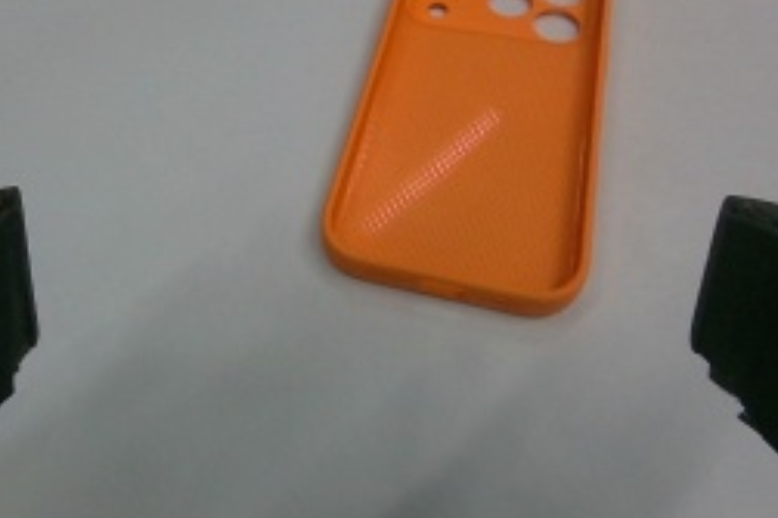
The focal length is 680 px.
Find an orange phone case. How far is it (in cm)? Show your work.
Pixel: (457, 215)
Edge pixels: (362, 90), (596, 137)
Size in the image = √((596 - 362)² + (137 - 90)²) = 239 px
True size ≈ 7.6 cm
Distance = focal length · true size / size in the image = 680 · 7.6 / 239 = 21.6 cm
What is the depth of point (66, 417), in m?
0.179
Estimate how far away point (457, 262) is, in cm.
19.5
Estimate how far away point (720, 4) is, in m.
0.248
